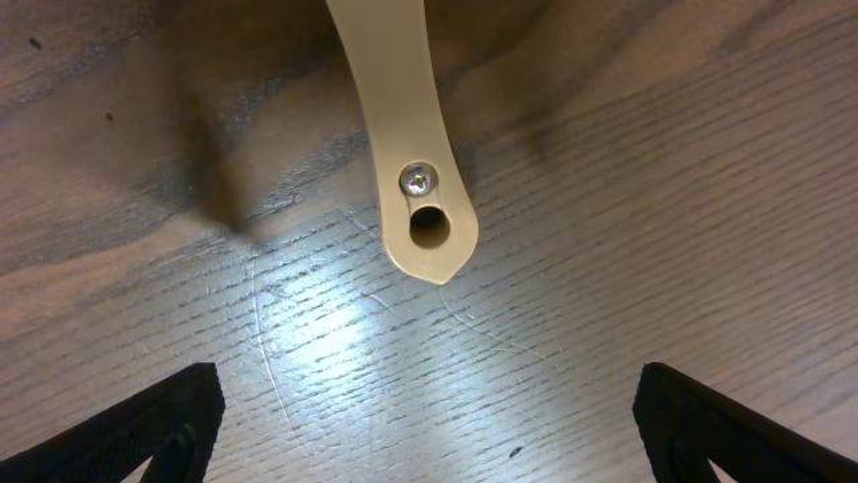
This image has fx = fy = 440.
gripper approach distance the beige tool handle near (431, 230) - 3.3 cm
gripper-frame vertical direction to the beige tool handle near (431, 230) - up
